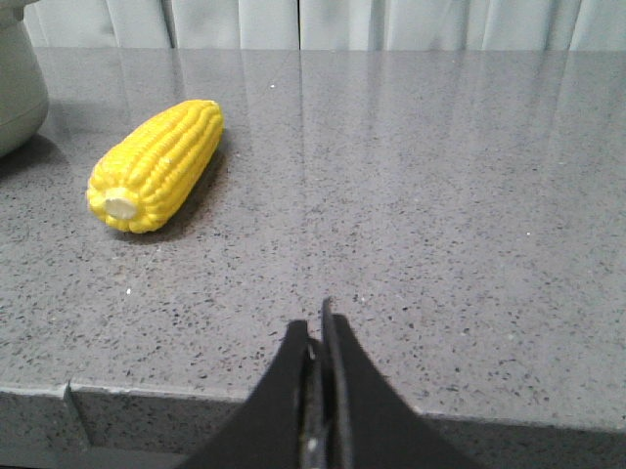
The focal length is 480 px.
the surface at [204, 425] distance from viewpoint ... 195 millimetres
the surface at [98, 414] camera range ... 196 millimetres
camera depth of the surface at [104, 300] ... 236 millimetres
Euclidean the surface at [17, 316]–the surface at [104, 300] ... 38 millimetres
